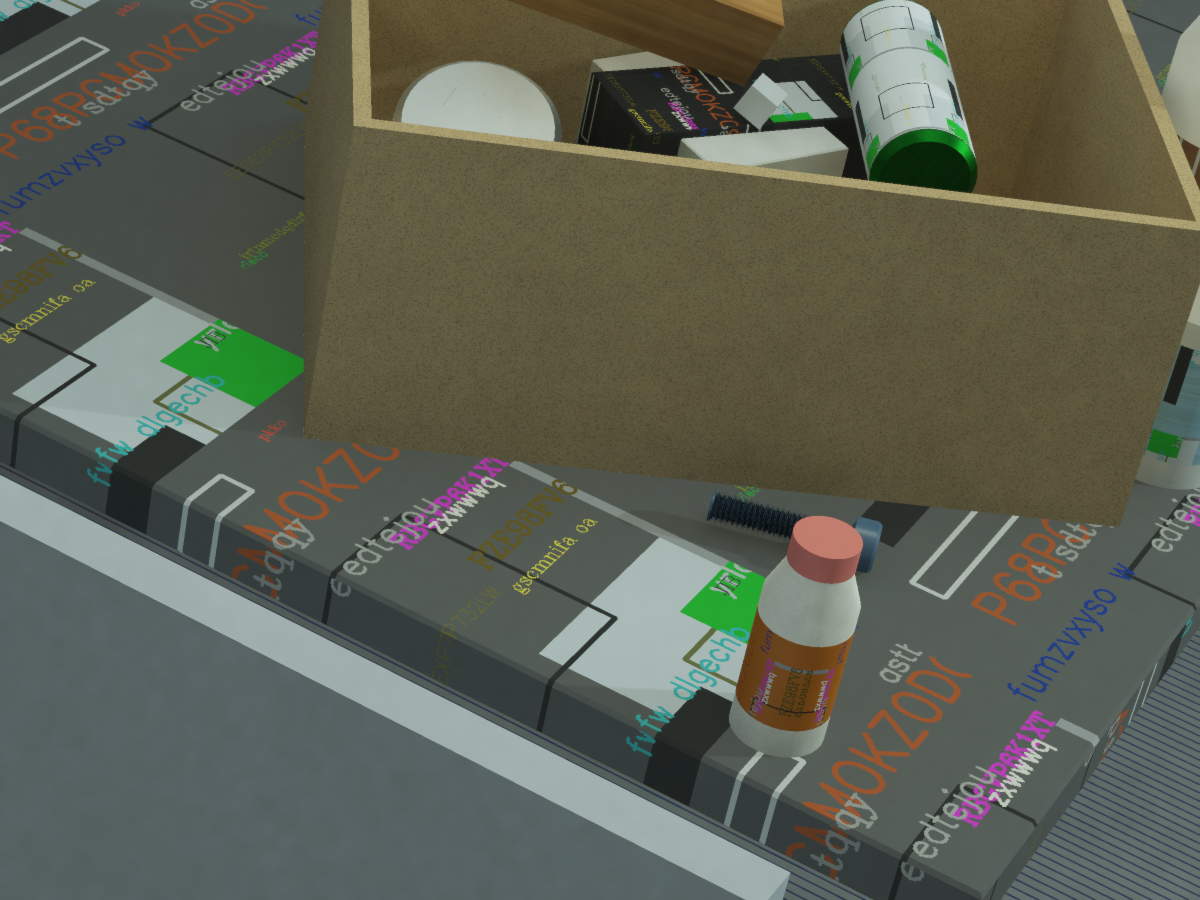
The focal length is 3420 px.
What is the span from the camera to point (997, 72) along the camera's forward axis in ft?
6.08

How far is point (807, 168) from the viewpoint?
1.72 m

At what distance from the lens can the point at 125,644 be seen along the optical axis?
1.09 m

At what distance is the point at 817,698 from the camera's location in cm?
145.9

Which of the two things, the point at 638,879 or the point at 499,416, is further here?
the point at 499,416

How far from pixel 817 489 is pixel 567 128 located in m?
0.31

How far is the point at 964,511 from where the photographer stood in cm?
165.5

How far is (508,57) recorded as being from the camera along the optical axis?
182.6 cm

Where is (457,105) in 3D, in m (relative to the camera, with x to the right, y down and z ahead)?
(-0.071, -0.172, 1.712)

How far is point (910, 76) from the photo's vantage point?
1683mm

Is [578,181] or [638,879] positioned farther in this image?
[578,181]

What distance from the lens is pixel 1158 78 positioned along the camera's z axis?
6.813ft

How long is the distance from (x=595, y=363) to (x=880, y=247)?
0.14m

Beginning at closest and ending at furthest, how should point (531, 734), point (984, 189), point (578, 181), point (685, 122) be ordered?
point (578, 181), point (685, 122), point (984, 189), point (531, 734)

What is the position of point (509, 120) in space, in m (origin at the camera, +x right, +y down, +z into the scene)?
(-0.045, -0.165, 1.711)

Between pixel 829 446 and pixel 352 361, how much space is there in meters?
0.23

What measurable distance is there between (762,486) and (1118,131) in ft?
0.87

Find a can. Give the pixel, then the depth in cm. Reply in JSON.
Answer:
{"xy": [906, 98], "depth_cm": 166.8}
